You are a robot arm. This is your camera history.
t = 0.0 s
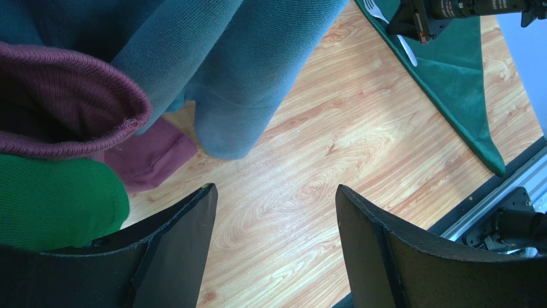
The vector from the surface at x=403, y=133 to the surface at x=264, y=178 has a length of 0.26 meters.
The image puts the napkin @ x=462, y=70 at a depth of 0.54 meters.
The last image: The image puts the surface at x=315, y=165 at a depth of 0.41 meters.
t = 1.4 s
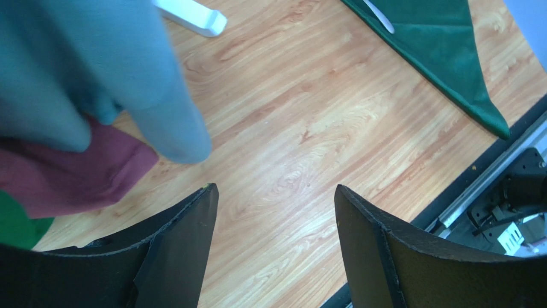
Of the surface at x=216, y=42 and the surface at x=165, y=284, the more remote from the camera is the surface at x=216, y=42.
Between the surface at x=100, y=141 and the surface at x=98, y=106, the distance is 0.10 meters.
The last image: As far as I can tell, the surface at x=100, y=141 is 0.32 meters from the camera.
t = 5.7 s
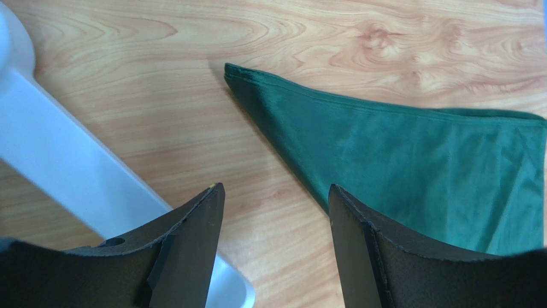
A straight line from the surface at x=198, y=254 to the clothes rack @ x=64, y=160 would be 0.08 meters long.
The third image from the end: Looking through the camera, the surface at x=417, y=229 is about 0.09 meters away.
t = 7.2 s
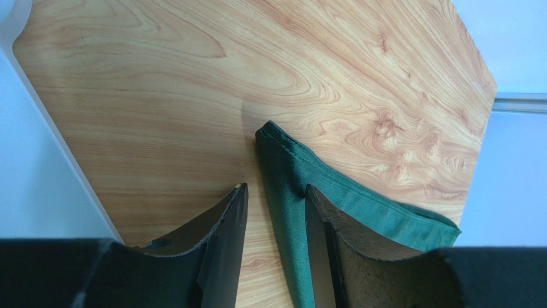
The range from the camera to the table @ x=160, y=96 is 0.12 meters.
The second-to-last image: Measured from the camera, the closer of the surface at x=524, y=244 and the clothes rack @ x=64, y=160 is the clothes rack @ x=64, y=160.
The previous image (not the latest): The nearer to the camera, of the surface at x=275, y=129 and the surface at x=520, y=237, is the surface at x=275, y=129.
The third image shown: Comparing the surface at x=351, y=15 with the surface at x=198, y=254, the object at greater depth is the surface at x=351, y=15.
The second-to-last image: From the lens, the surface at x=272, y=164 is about 0.19 meters away.
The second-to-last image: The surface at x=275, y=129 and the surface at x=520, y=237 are 0.39 meters apart.
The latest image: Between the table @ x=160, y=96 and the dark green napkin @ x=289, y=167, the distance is 0.08 meters.
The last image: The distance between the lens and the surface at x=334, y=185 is 0.20 meters.
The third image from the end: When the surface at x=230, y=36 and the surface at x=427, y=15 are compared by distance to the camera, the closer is the surface at x=230, y=36.
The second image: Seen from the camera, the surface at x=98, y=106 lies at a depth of 0.25 meters.
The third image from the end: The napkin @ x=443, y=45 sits 0.48 meters from the camera.
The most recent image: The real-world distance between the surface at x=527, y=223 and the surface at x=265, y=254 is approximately 0.54 meters.
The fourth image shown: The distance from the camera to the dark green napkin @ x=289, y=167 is 0.16 meters.
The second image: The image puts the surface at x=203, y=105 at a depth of 0.37 meters.
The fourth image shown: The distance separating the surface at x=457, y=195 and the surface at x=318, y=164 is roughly 0.38 meters.
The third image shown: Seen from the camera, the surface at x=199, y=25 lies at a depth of 0.17 meters.
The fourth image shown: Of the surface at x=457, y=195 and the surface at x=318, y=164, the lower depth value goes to the surface at x=318, y=164.
